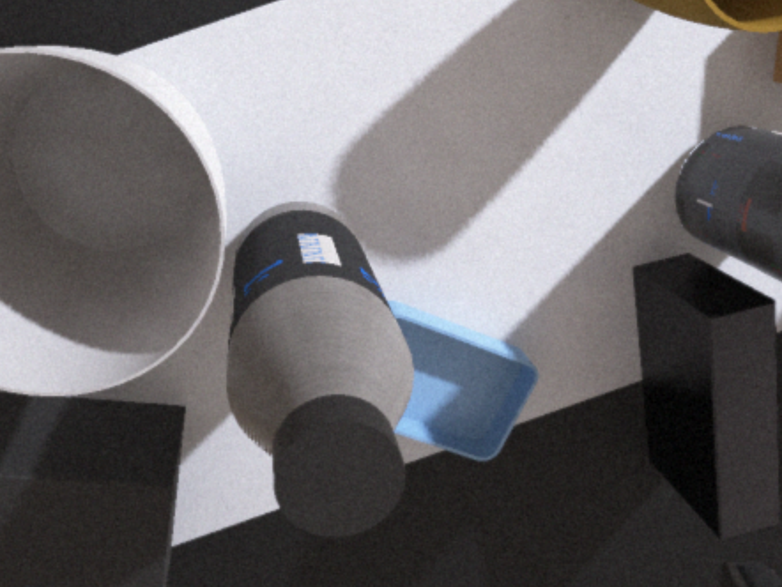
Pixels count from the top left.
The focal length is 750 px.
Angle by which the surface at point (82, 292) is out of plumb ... 7 deg
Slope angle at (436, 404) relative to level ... 0 deg
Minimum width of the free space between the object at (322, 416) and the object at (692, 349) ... 4.8 inches
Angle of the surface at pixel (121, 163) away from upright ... 90 deg
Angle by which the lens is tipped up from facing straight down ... 23 deg
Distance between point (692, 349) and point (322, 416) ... 7.6 inches
